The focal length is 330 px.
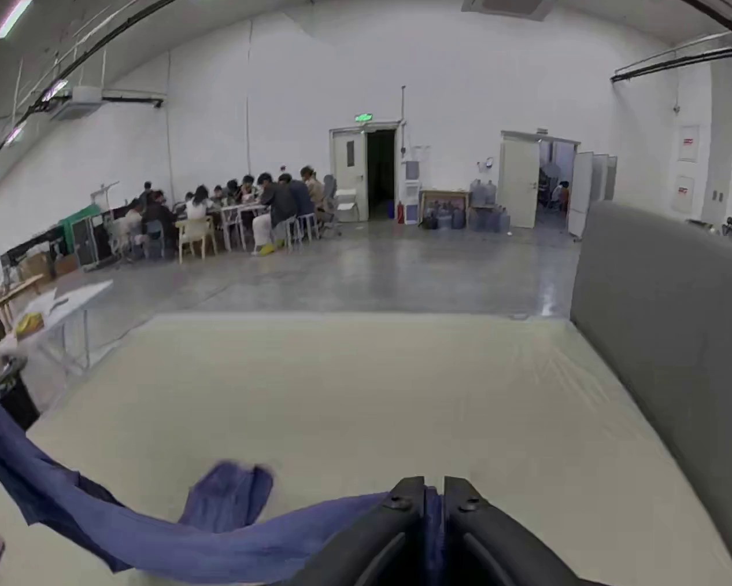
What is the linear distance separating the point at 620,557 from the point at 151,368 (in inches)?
56.70

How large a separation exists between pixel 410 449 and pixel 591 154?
671.7 cm

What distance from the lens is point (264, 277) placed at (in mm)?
3881

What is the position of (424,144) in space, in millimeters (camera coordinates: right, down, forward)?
(1091, -3164, 6506)

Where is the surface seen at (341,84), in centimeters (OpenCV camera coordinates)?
(-72.1, -451.7, 634.7)

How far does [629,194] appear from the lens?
18.846 feet

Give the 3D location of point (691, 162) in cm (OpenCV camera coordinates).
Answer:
(676.6, -336.5, 443.8)

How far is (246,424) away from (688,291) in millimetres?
1091

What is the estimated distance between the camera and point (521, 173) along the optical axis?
6295mm

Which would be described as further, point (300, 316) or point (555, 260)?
point (555, 260)

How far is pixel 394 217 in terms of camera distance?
7.56 meters

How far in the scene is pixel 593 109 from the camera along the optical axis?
538.4 centimetres

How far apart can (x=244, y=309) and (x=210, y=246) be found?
3253 millimetres

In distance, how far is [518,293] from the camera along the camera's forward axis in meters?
3.08

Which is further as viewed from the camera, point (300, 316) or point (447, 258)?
point (447, 258)

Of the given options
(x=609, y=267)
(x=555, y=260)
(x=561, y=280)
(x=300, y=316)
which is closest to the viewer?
(x=609, y=267)

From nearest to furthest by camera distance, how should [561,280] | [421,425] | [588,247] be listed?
[421,425] → [588,247] → [561,280]

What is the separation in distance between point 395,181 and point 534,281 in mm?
4249

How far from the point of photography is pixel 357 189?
7177mm

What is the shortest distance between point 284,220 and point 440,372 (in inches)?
175.37

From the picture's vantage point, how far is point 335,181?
19.189ft

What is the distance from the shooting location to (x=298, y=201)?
5091mm

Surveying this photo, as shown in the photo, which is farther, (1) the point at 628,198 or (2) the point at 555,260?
(1) the point at 628,198
